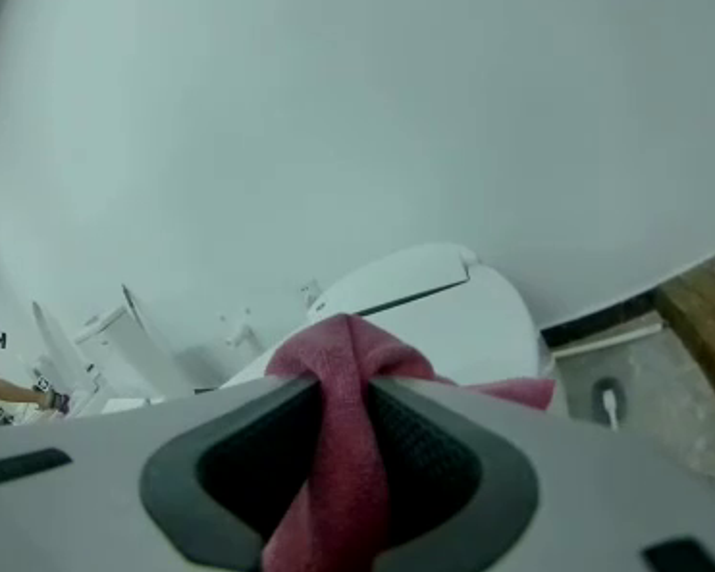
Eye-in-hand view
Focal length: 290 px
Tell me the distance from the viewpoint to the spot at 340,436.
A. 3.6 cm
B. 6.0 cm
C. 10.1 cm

C

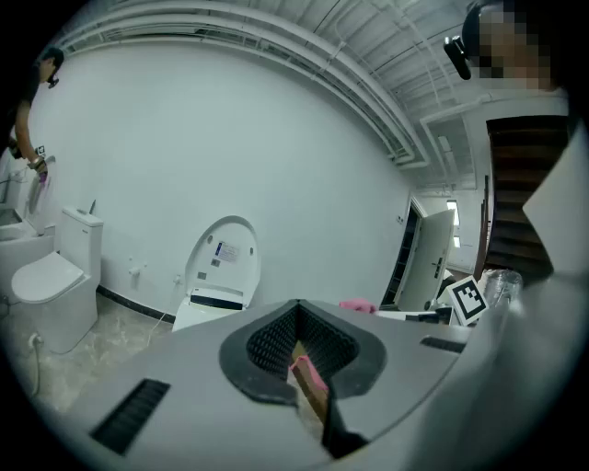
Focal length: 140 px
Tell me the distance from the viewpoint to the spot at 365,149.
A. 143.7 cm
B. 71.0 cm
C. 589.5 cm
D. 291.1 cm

A

